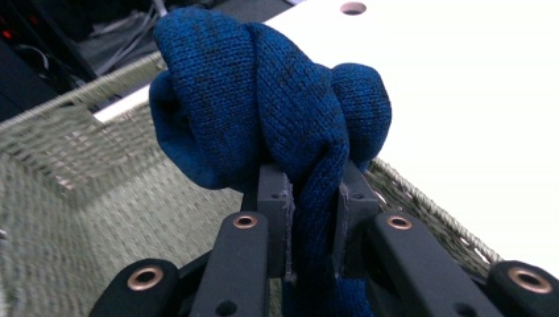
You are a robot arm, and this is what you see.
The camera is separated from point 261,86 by 8.6 centimetres.
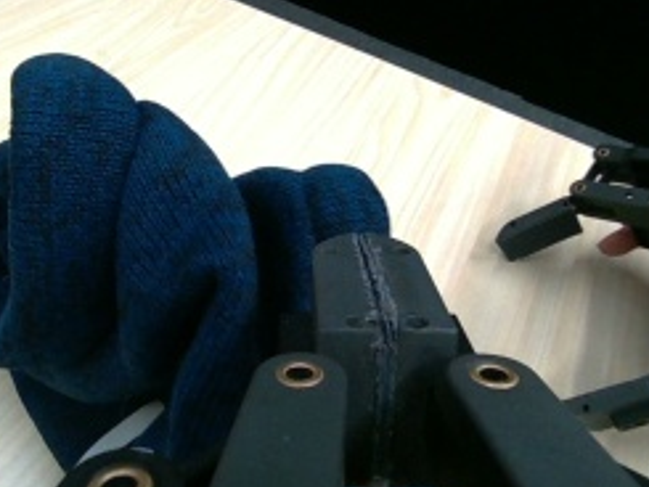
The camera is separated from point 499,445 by 6.1 centimetres.
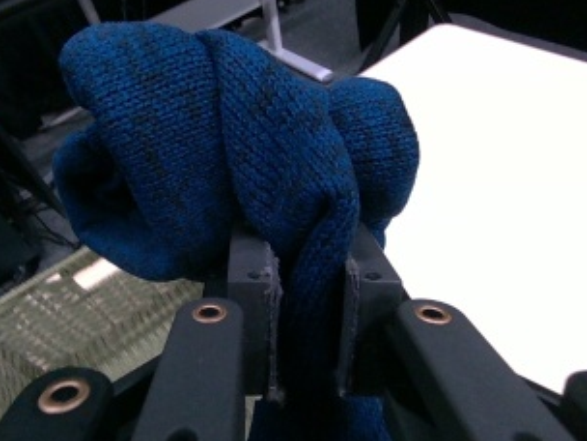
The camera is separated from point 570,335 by 38.6 centimetres.
